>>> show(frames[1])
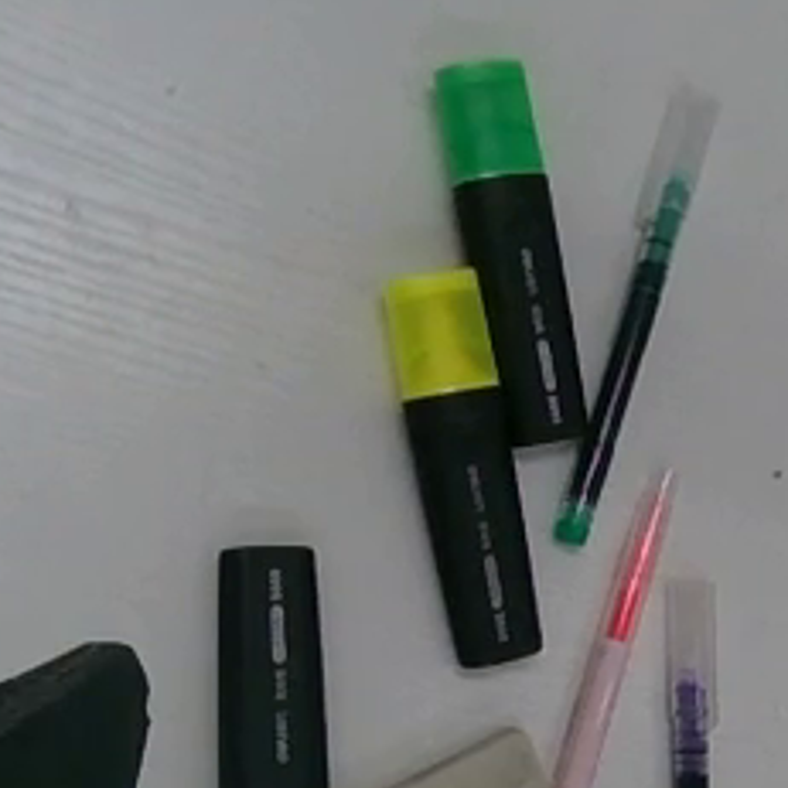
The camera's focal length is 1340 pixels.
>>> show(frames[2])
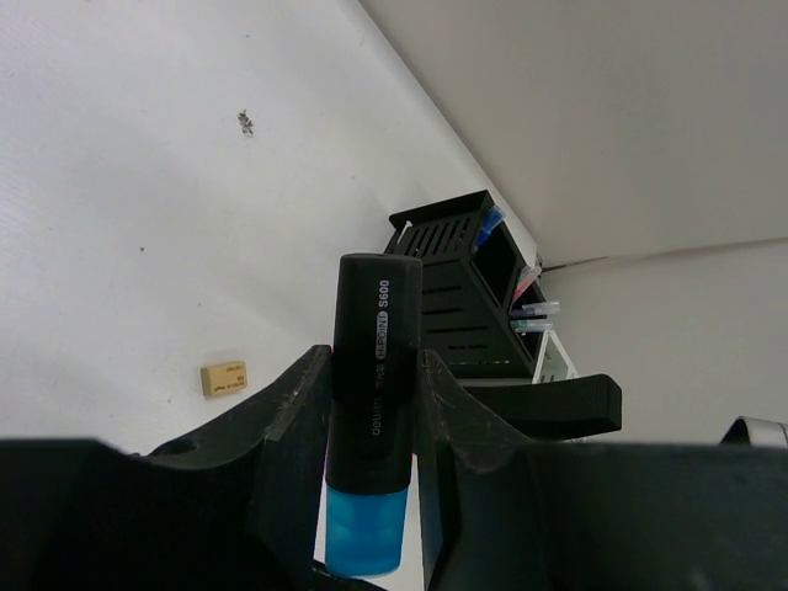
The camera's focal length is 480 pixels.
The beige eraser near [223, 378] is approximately 0.023 m in width.
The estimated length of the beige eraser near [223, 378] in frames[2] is 0.035 m.
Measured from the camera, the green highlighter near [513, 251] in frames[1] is 0.358 m away.
